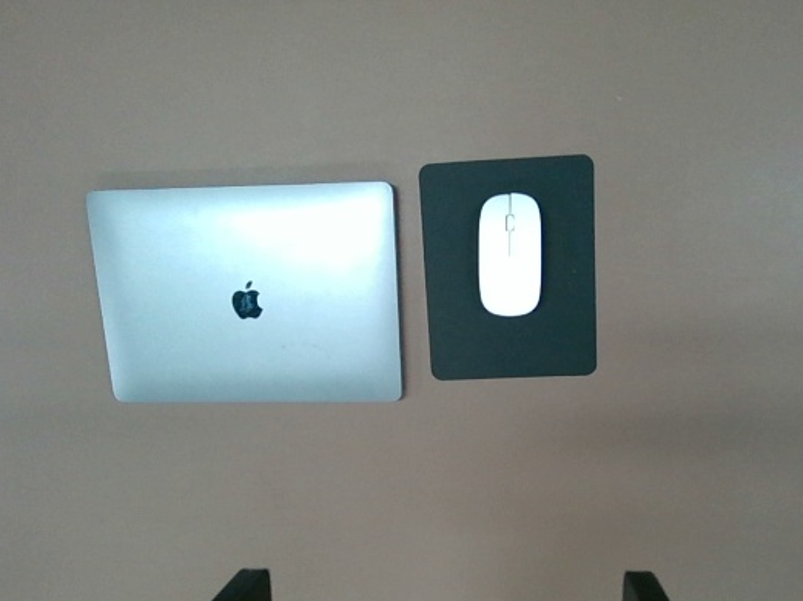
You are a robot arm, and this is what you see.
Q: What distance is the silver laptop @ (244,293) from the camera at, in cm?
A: Close to 58.7 centimetres.
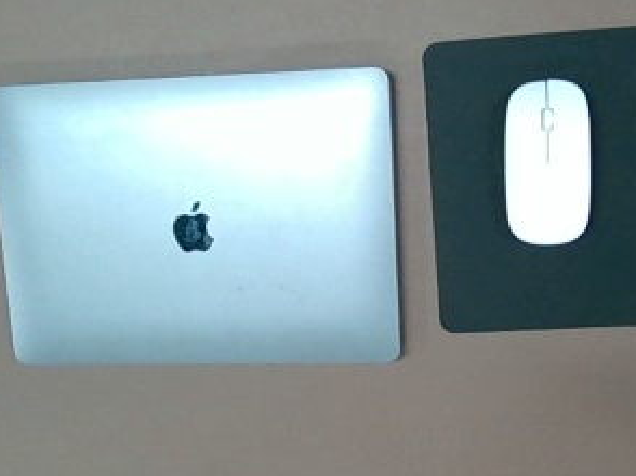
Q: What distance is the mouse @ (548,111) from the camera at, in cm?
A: Close to 58.2 centimetres.
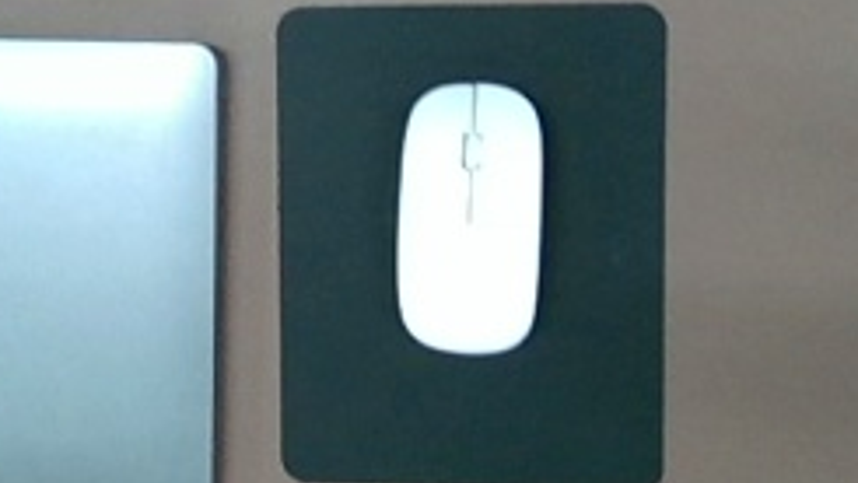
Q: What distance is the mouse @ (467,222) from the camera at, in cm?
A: Close to 57.5 centimetres.
